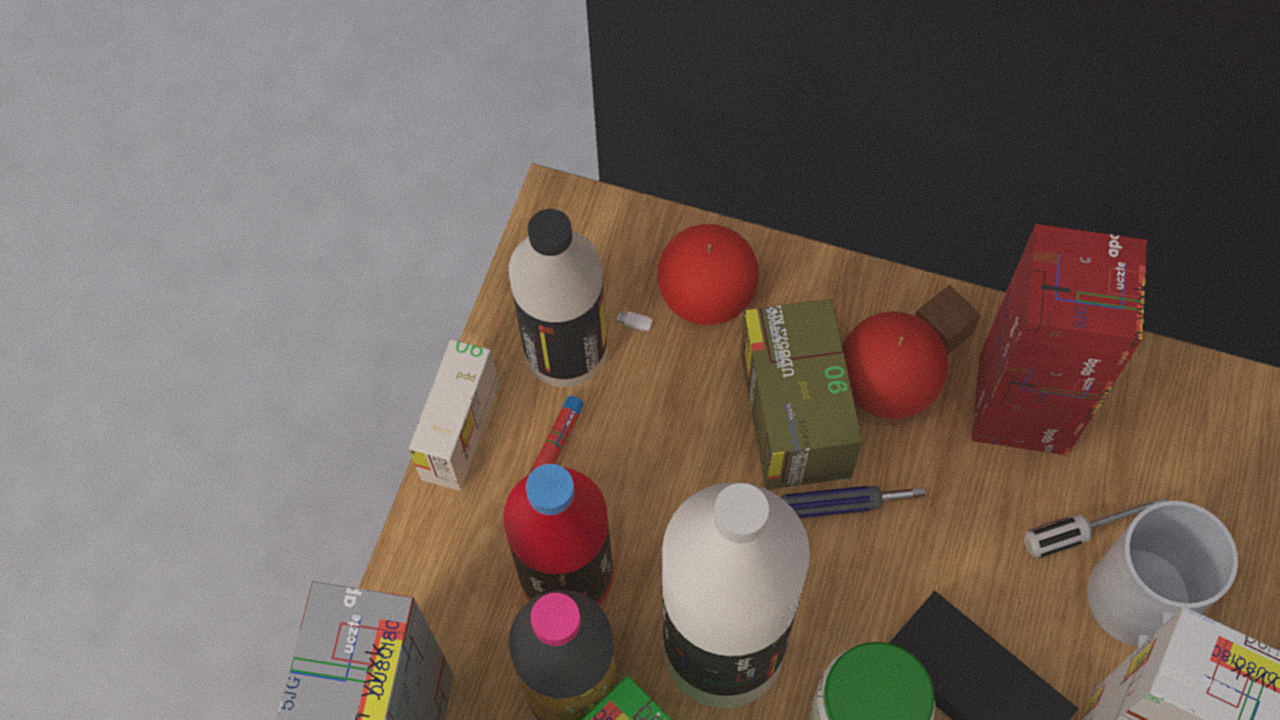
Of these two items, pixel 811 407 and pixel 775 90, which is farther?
pixel 775 90

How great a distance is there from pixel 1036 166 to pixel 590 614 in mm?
643

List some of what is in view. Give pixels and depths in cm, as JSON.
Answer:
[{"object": "box", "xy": [799, 394], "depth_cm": 116.9}, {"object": "cube", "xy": [950, 317], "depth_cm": 123.9}]

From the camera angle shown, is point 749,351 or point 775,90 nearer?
point 749,351

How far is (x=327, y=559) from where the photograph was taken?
6.150ft

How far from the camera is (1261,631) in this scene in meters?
1.170

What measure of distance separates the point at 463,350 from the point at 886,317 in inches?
12.51

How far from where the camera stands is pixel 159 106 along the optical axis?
2136 mm

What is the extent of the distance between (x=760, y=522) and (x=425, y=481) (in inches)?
16.29

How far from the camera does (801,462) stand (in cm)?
117.5

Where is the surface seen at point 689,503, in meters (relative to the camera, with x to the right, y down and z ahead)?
(0.030, 0.086, 0.961)

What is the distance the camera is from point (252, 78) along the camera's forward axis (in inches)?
84.75

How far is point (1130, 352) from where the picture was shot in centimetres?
105.5

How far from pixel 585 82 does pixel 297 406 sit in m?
0.580

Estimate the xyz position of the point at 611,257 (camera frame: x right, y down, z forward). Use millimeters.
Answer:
(-23, -83, 1305)

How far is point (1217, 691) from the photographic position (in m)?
0.931

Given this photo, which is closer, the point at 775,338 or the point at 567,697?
the point at 567,697

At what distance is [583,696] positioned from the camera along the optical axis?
1052 millimetres
